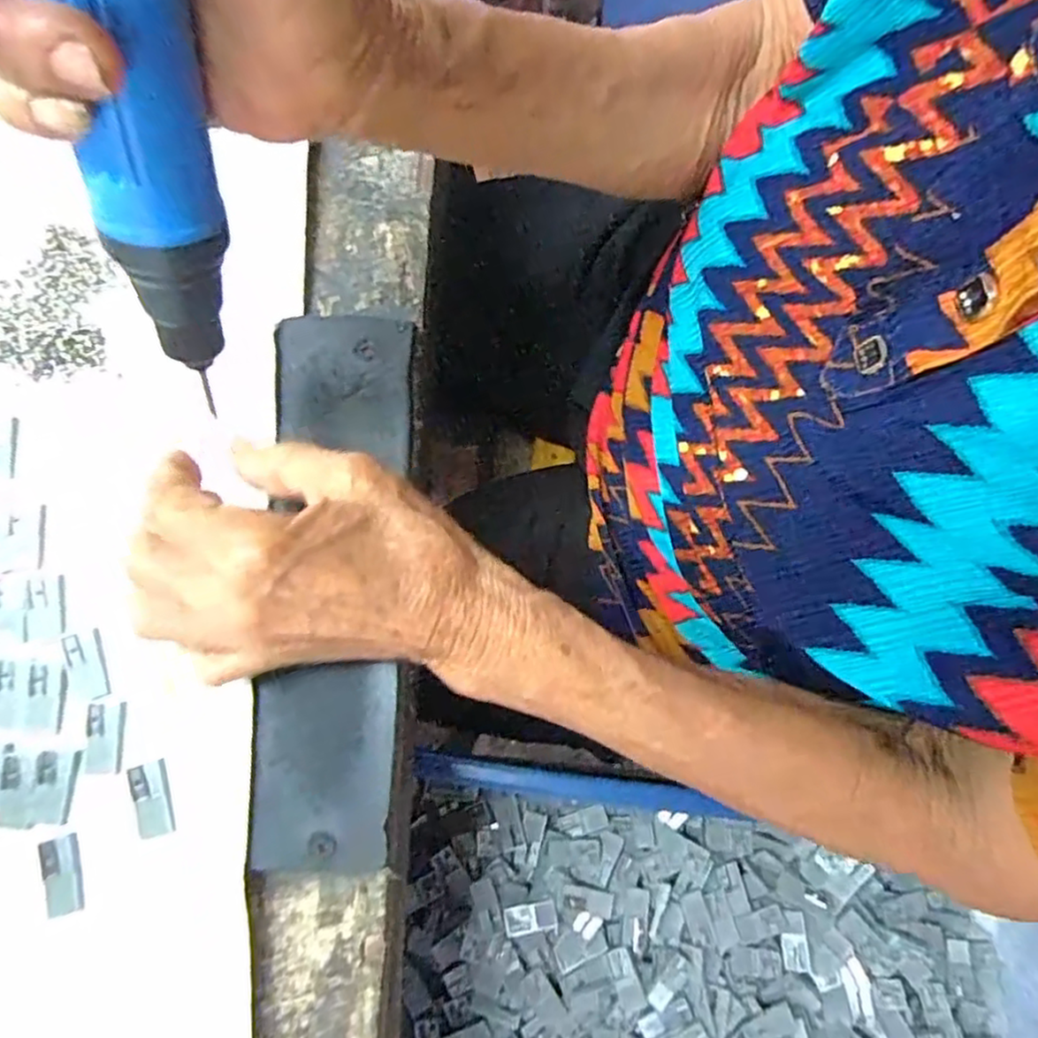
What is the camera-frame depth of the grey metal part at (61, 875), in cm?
24.9
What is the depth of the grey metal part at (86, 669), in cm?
26.4
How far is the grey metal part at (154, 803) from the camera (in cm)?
25.3
